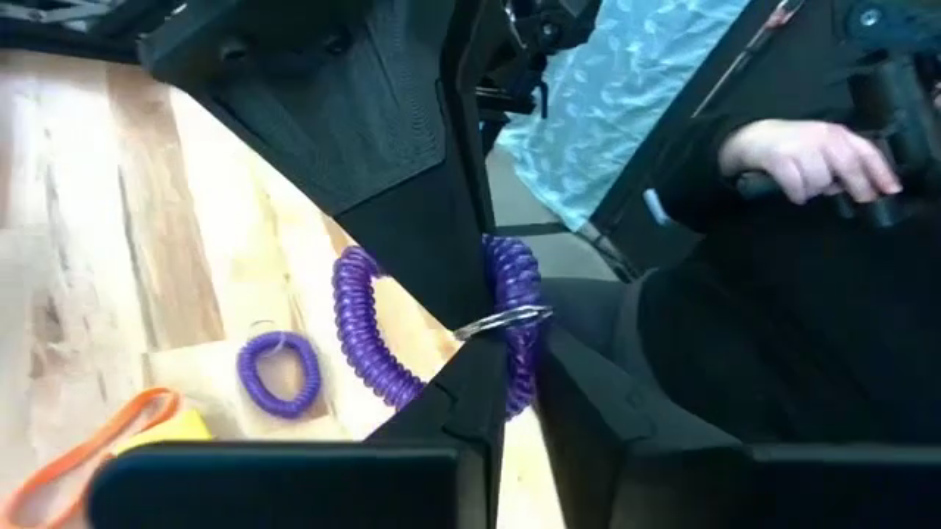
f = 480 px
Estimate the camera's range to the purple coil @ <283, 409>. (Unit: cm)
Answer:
Looks like 26.7 centimetres.
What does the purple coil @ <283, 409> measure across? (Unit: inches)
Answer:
Around 2.1 inches, I'd say.
